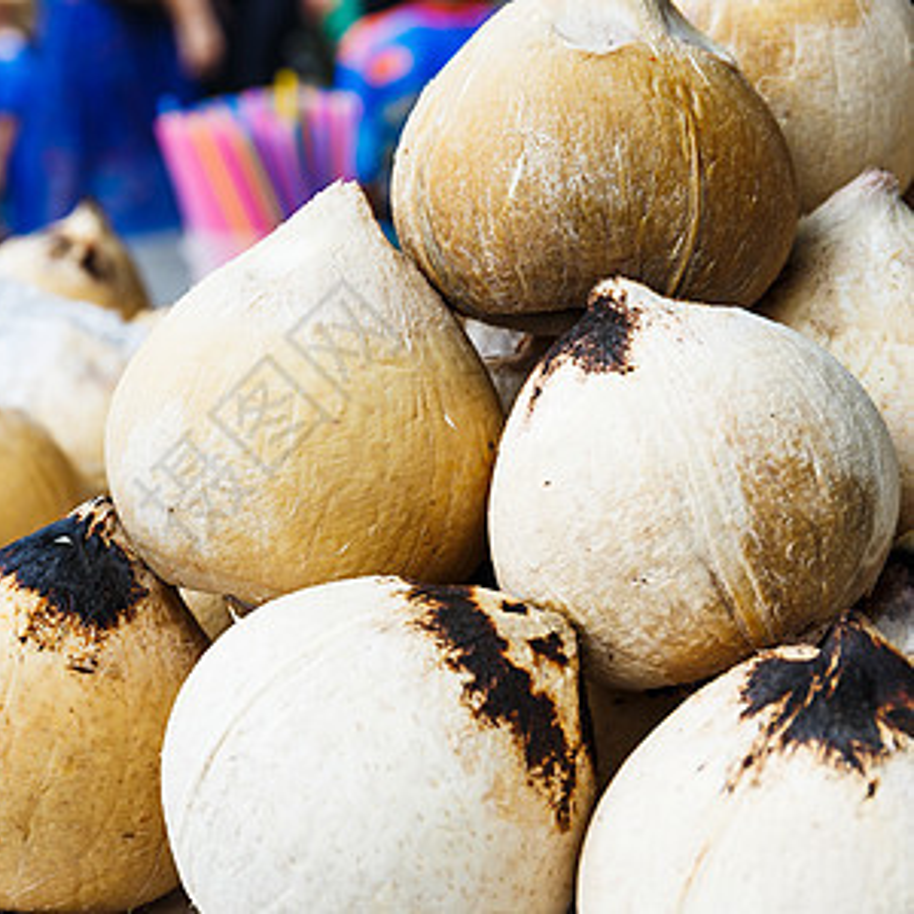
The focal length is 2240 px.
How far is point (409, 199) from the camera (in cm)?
68.8
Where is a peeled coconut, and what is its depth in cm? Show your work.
Position in the image: (306, 418)
Opposite edges: (147, 559), (440, 300)
Apparent size = √((440 - 147)² + (559 - 300)²) = 391 px
Physical size ≈ 11.5 cm
Depth = focal length · physical size / apparent size = 2240 · 11.5 / 391 = 65.9 cm
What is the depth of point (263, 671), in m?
0.608
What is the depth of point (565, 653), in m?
0.610
